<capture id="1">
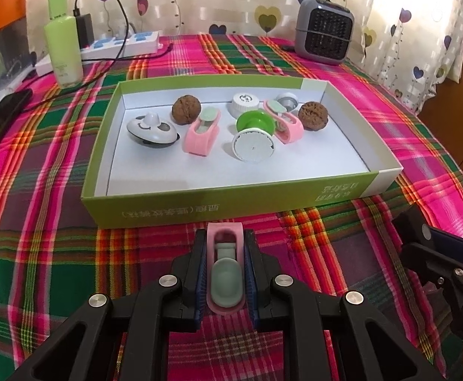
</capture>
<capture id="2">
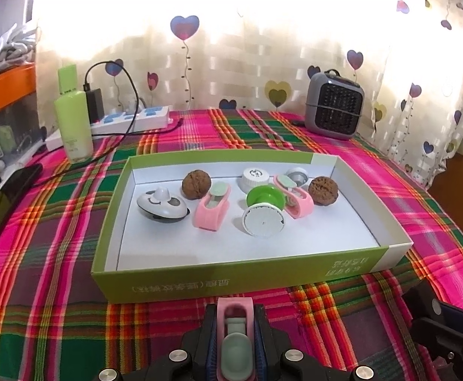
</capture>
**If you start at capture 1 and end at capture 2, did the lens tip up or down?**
up

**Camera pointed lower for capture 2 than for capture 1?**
no

